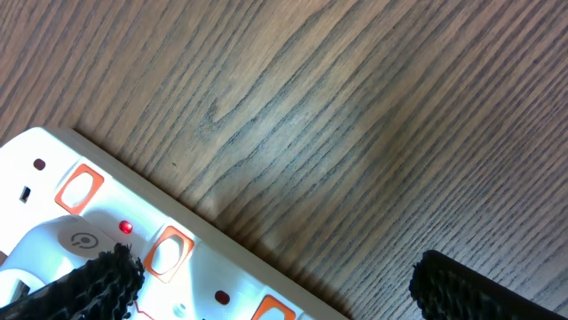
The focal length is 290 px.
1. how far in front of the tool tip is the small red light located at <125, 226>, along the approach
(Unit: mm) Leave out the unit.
34
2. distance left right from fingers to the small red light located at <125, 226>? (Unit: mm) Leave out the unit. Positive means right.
-71
